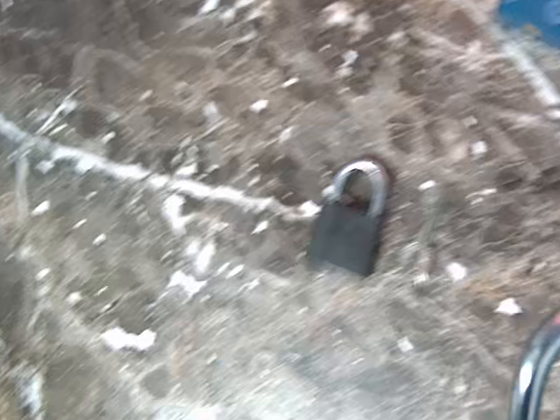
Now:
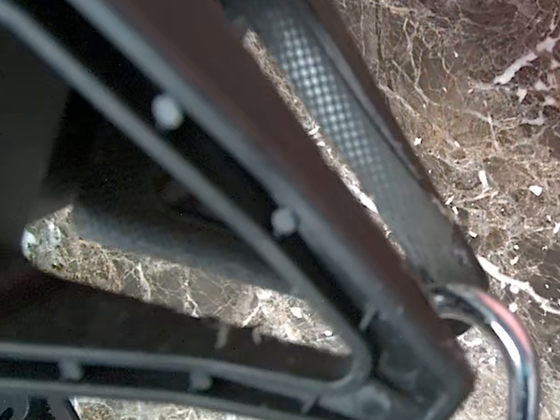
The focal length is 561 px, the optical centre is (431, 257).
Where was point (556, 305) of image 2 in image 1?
[299, 210]
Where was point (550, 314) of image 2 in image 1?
[296, 220]
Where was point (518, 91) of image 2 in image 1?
[226, 12]
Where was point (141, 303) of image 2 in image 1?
moved
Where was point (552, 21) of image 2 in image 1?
out of view
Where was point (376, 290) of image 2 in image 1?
moved
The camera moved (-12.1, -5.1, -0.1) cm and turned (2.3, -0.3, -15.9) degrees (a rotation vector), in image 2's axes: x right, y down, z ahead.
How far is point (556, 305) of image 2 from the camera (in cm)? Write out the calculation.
Match in image 1: (299, 210)
Lens distortion: small
Corrected for the turn = (299, 210) rotated by (-2.3, 0.3, 15.9) degrees = (317, 199)
Shift in x = 317 - 556 = -239 px
Pixels from centre = 317 - 431 = -114 px
Depth = (focal length * move right - pixels from centre * move ahead) / shift = (561 * (-12.1) - (-114) * (-0.1)) / (-239) = (-6788.1 - 11.4) / (-239) = -6799.5 / (-239) = 28.4 cm
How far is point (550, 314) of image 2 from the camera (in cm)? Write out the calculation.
Match in image 1: (296, 220)
Lens distortion: small
Corrected for the turn = (296, 220) rotated by (-2.3, 0.3, 15.9) degrees = (312, 207)
Shift in x = 312 - 550 = -238 px
Pixels from centre = 312 - 431 = -119 px
Depth = (focal length * move right - pixels from centre * move ahead) / shift = (561 * (-12.1) - (-119) * (-0.1)) / (-238) = (-6788.1 - 11.9) / (-238) = -6800 / (-238) = 28.6 cm
